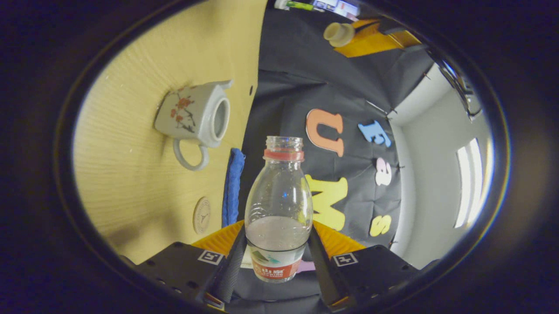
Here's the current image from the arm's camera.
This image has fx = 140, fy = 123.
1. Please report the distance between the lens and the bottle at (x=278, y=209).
~10.1 centimeters
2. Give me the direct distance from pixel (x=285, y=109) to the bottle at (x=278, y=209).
~84.4 centimeters
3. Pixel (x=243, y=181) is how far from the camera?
~68.3 centimeters
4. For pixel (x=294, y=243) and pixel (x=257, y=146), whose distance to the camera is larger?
pixel (x=257, y=146)
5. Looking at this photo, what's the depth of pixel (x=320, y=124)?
~87.6 centimeters
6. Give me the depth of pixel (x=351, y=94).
~97.6 centimeters
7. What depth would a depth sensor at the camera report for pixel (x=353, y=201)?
~76.9 centimeters
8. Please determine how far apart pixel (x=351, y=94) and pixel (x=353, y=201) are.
~97.9 centimeters
